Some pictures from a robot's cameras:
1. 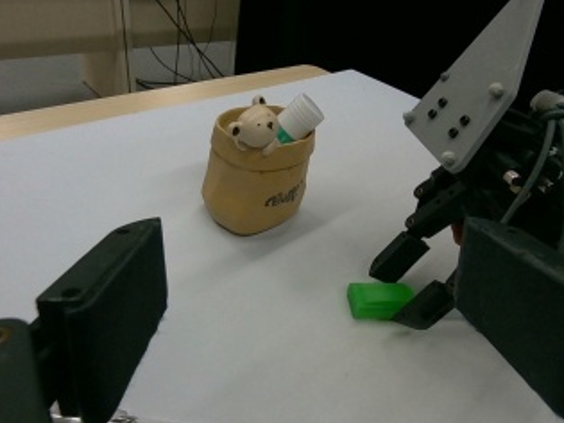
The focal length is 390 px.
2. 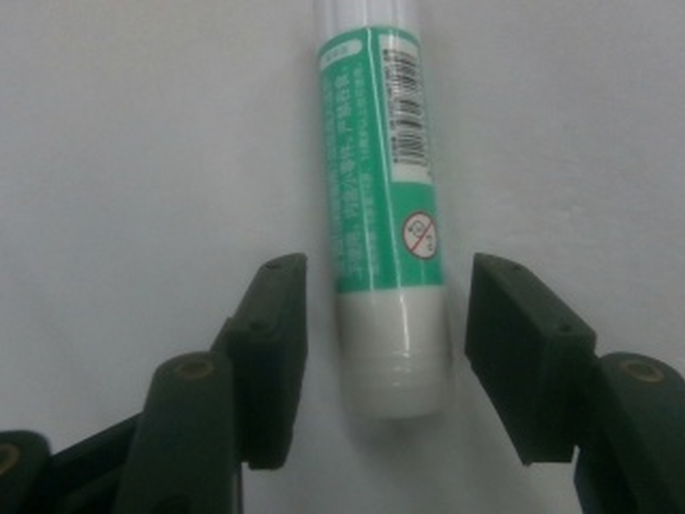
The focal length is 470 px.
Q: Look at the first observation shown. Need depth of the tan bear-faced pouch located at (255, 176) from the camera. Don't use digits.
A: Two hundred seventy-one millimetres
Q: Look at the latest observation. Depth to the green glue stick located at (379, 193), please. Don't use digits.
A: Ninety-five millimetres
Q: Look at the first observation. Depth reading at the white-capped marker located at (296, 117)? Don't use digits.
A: Two hundred eighty-four millimetres
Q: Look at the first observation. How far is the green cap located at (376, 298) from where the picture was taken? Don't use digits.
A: Two hundred fifty-four millimetres
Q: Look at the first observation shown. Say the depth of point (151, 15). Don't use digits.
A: One thousand six hundred forty-eight millimetres
